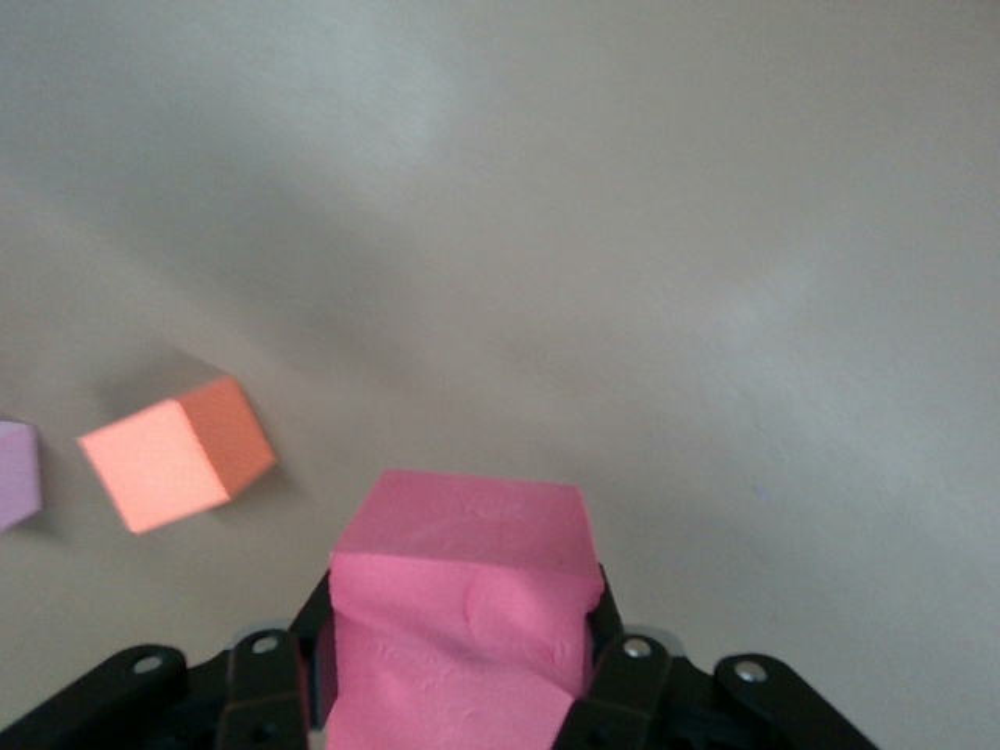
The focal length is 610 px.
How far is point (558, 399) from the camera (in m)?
0.37
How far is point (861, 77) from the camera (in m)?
0.32
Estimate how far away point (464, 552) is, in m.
0.13
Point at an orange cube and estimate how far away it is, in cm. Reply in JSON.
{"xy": [185, 453], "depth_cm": 32.2}
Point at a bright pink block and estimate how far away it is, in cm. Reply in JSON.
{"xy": [466, 582], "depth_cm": 12.5}
